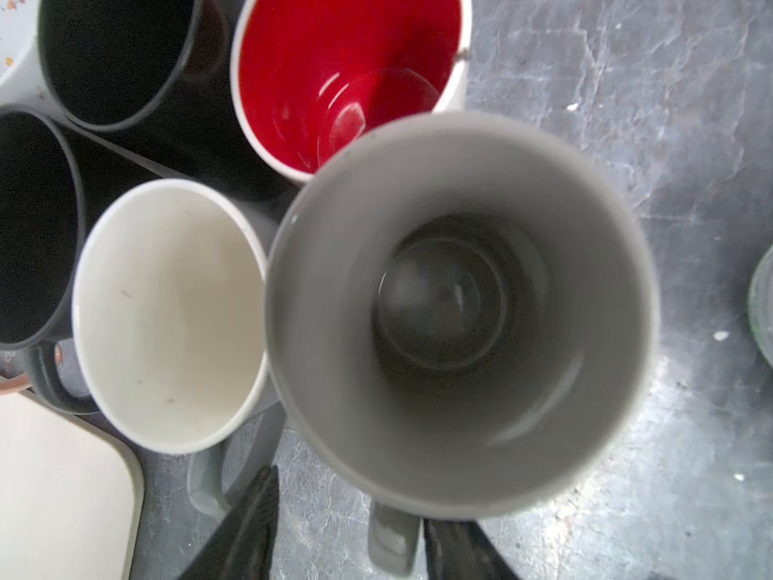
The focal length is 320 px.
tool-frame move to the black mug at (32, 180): Left by 5.9 inches, up by 2.5 inches and forward by 4.0 inches
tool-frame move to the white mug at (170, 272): Left by 2.8 inches, up by 1.4 inches and forward by 2.4 inches
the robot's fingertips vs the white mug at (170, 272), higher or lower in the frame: Lower
